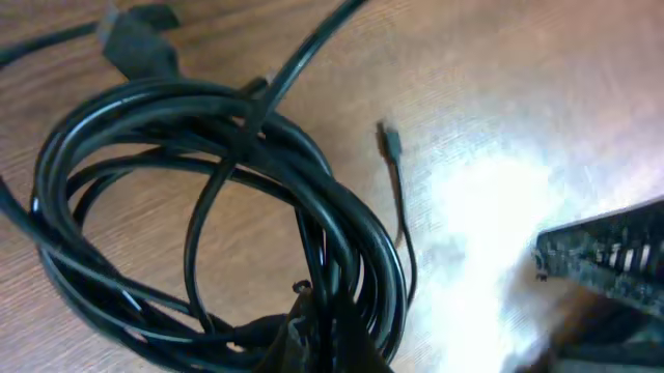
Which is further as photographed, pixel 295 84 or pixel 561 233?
pixel 295 84

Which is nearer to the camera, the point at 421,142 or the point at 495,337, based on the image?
the point at 421,142

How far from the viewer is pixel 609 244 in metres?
0.127

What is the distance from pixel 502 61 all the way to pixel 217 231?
9.07 inches

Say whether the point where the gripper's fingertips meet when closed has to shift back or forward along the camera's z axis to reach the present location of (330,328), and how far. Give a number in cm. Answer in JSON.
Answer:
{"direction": "back", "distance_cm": 2.3}

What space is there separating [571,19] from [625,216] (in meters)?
0.215

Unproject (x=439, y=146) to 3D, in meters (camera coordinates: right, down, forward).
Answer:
(0.074, -0.028, 0.233)

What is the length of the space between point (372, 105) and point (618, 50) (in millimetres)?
231

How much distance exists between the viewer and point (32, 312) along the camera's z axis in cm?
16.9

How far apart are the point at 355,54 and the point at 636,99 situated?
26.1 centimetres

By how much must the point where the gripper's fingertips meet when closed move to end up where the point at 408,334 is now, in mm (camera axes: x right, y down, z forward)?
(54, 69, 139)

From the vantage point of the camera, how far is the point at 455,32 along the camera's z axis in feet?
0.763

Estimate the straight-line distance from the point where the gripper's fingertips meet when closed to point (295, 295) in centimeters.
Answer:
12.0

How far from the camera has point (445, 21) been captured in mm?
230

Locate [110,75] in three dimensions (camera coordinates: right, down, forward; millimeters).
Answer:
(-115, -58, 173)

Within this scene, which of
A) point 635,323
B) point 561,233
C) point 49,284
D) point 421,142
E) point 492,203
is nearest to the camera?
point 561,233

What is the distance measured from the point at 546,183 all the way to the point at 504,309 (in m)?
0.104

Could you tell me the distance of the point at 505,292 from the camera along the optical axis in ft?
0.847

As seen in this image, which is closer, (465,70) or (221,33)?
(221,33)

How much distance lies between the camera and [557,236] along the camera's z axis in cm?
13.4

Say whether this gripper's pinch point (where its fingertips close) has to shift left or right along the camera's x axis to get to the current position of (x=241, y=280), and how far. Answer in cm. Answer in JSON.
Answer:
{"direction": "left", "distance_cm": 5.3}

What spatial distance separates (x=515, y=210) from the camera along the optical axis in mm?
256

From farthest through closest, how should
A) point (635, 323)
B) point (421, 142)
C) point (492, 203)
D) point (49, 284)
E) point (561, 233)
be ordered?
point (635, 323)
point (492, 203)
point (421, 142)
point (49, 284)
point (561, 233)

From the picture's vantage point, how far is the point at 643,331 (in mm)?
264

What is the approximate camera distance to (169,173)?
0.184 meters

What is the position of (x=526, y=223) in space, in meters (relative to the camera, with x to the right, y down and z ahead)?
(0.151, 0.028, 0.260)

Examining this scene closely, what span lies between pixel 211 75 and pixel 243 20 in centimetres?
3.7
